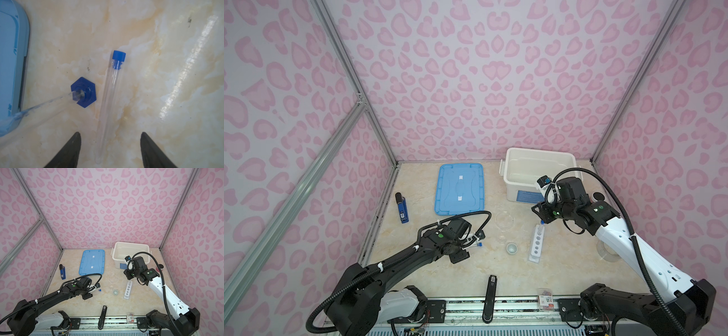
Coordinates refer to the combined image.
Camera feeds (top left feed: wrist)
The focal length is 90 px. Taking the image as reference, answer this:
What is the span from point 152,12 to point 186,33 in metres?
0.044

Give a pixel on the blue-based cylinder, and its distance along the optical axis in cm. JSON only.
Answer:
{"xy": [83, 92], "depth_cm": 13.3}

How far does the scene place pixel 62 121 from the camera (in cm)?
16.1

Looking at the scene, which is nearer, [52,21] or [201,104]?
[201,104]

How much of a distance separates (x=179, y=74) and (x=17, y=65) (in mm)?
238

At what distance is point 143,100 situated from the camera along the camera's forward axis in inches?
4.95

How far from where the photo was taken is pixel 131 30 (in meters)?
0.116

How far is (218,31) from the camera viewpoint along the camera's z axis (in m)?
0.099

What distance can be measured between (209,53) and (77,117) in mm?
187

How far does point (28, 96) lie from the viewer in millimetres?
171

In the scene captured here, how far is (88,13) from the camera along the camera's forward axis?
0.410ft

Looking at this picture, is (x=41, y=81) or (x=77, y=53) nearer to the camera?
(x=77, y=53)

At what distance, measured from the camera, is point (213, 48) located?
0.335 ft

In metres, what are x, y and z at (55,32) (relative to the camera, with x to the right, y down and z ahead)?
(-0.086, -0.073, 0.140)

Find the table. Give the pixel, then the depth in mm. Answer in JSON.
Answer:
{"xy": [182, 101], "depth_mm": 116}

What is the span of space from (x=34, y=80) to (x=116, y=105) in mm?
150

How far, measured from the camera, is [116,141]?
0.144 m

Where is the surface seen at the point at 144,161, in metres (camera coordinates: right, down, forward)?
(0.029, 0.066, 0.086)

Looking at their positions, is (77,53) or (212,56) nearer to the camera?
(212,56)

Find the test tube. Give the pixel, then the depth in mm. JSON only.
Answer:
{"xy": [109, 94], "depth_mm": 135}
